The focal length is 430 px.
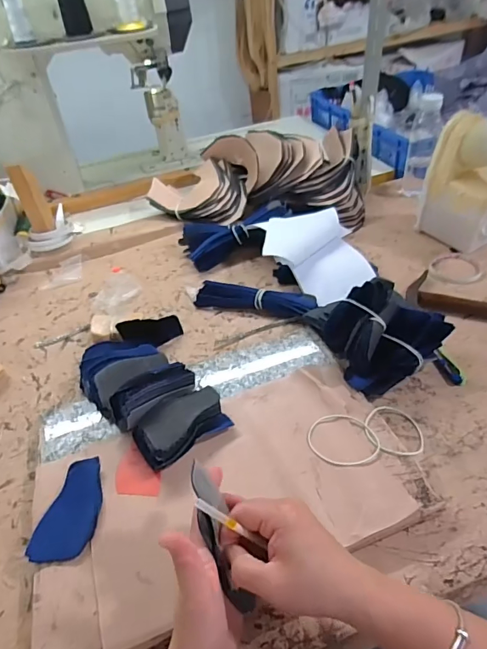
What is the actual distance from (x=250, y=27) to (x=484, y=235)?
1768 mm

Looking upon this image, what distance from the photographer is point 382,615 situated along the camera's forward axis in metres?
0.303

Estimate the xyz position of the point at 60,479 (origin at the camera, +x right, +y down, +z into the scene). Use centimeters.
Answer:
(-21.0, 17.8, 49.4)

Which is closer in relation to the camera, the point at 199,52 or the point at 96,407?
the point at 96,407

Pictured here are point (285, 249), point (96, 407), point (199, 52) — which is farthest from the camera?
point (199, 52)

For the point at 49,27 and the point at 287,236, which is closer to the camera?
the point at 287,236

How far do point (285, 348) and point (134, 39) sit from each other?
2.514ft

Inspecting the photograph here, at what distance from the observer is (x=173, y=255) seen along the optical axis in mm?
855

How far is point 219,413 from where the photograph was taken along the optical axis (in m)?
0.522

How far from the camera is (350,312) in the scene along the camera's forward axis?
56.7cm

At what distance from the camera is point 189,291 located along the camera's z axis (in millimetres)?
762

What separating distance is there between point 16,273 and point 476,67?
132.4 centimetres

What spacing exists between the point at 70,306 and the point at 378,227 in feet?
1.979

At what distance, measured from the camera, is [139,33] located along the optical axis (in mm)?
911

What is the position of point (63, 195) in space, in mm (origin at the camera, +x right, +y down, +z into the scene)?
(-425, -304, 1019)

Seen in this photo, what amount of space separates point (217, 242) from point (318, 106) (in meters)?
0.789

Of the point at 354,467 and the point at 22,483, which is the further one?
the point at 22,483

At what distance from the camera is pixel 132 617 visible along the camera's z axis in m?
0.379

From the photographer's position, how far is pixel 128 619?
1.243 feet

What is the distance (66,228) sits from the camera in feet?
2.934

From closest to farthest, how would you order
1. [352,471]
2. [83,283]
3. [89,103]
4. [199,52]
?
[352,471]
[83,283]
[89,103]
[199,52]

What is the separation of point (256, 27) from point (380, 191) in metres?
1.441

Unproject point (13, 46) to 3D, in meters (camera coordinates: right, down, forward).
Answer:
(-0.439, -0.530, 0.822)
